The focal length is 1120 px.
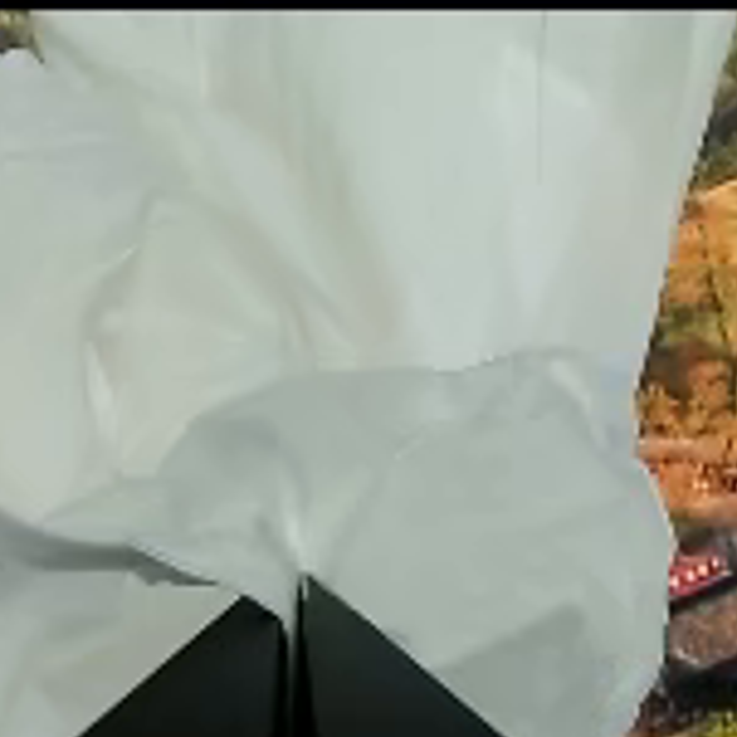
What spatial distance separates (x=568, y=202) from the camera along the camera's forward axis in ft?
1.42

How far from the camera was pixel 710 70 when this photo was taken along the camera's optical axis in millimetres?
441

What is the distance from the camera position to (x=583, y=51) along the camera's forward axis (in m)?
0.44

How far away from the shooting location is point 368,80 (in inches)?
16.92

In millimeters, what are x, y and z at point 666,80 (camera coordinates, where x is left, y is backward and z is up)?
(-110, -440, 106)

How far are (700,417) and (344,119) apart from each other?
0.566ft

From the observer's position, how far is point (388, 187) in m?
0.42

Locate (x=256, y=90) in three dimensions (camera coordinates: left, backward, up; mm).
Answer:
(42, -426, 103)

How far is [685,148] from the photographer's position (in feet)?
1.44

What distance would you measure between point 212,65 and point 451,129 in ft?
0.30

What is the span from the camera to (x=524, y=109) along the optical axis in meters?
0.43

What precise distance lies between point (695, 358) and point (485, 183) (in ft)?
0.34

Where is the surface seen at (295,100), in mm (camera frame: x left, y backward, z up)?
(28, -427, 99)

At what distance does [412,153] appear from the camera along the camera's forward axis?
1.403ft

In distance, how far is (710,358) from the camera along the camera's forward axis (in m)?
0.43

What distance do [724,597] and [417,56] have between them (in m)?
0.23

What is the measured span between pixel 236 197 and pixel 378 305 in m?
0.06

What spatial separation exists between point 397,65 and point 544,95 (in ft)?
0.18
